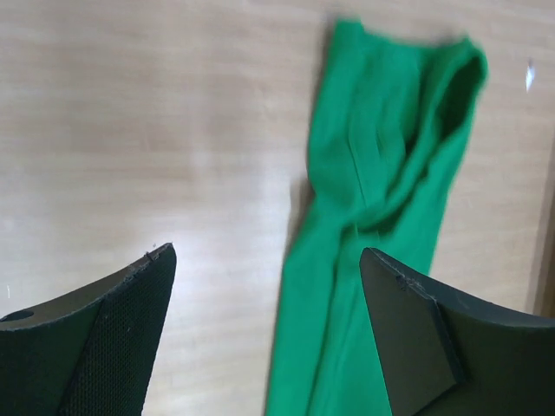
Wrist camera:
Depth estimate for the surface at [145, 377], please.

11.3 cm

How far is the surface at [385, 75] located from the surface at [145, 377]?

27.8 cm

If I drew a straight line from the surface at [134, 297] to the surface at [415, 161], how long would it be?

27.1 cm

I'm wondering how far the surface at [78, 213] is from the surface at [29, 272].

4.9 cm

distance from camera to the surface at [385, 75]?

28.7 cm

